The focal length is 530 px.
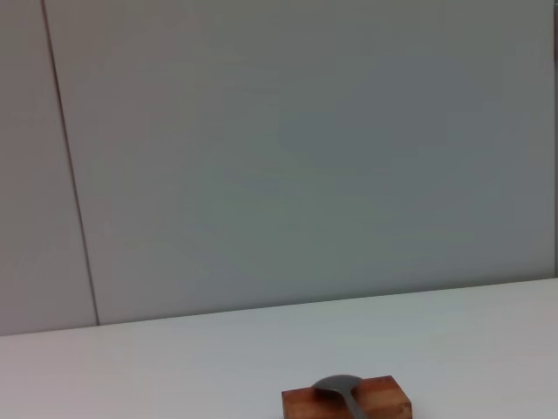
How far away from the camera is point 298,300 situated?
18.37 inches

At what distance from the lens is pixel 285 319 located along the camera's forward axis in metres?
0.434

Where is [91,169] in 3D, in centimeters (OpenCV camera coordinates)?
(-14.7, -3.4, 43.5)

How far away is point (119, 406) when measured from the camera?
0.323 meters

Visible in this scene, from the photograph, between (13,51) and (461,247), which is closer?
(13,51)

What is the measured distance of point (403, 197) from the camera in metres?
0.451

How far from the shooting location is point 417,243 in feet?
1.509

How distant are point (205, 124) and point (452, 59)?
0.205 m

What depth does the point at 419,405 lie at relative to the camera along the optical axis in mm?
289

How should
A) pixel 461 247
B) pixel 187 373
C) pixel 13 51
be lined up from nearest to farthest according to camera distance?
pixel 187 373 → pixel 13 51 → pixel 461 247

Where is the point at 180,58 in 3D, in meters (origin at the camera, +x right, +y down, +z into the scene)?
(-0.073, -0.120, 0.419)

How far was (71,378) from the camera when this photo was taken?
0.368 m

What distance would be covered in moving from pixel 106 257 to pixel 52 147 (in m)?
0.099

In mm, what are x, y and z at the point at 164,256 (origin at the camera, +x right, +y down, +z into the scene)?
(-93, 38, 454)

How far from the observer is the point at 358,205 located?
45.1 cm

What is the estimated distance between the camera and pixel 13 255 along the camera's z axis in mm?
446

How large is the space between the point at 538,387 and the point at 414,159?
207 mm

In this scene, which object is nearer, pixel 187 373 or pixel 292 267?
pixel 187 373

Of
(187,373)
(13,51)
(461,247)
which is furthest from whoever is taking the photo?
(461,247)

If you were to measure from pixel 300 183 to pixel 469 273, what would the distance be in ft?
0.557

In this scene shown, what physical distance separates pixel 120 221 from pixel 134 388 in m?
0.152

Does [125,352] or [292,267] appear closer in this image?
[125,352]

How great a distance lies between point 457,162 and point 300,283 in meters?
0.167
